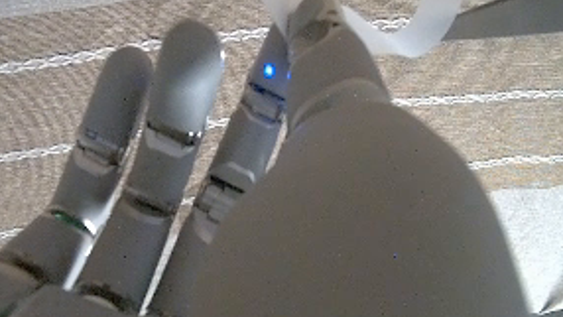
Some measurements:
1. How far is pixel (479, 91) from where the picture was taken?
Depth: 0.763 metres.
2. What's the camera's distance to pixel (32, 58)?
About 0.554 metres.
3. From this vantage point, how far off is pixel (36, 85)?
Approximately 0.566 metres.
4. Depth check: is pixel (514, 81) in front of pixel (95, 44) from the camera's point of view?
no
